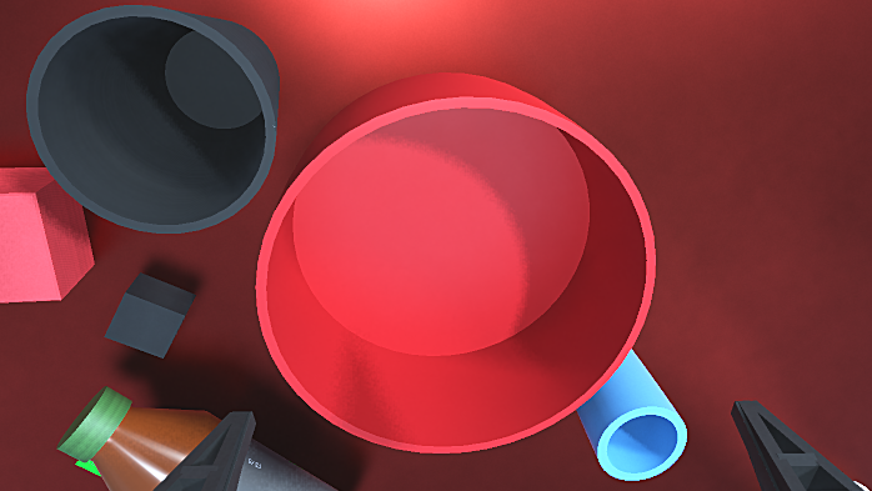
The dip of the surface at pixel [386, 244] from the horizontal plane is 0°.
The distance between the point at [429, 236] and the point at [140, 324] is 13.3 centimetres.
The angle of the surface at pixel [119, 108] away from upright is 7°.
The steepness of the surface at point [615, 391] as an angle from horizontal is 89°.
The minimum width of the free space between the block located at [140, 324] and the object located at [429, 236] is 4.7 centimetres.
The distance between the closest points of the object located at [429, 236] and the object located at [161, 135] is 1.1 centimetres.
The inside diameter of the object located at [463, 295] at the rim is 14.5 centimetres.
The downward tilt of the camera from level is 64°.
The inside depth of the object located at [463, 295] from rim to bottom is 6.1 centimetres.
